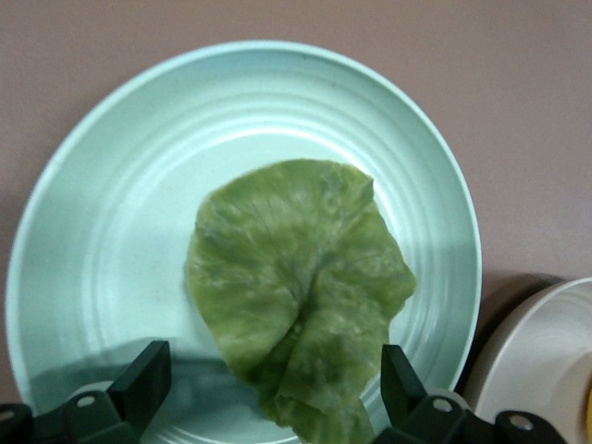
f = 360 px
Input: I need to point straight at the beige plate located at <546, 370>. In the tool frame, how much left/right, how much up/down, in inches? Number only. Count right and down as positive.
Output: +6.9, +1.6
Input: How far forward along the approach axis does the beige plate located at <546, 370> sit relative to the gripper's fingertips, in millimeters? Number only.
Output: 68
